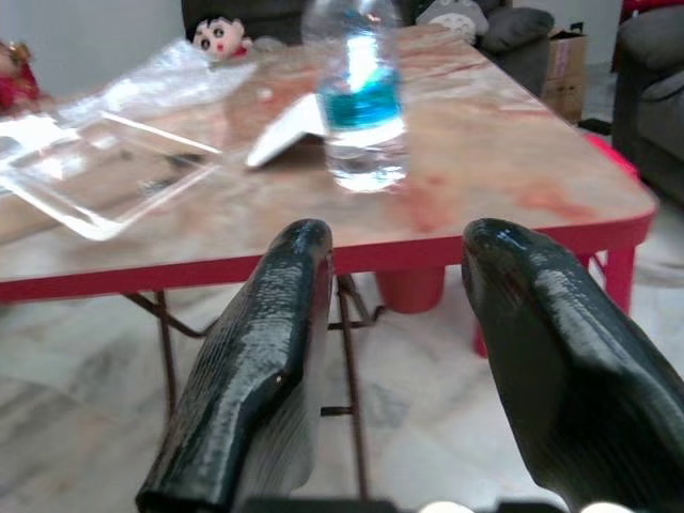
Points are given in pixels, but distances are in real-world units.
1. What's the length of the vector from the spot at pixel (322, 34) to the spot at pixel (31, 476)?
1165 mm
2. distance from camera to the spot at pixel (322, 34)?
245 mm
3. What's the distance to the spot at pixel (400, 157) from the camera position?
277 mm
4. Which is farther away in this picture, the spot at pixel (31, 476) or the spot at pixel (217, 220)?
the spot at pixel (31, 476)
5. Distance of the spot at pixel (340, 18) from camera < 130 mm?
no
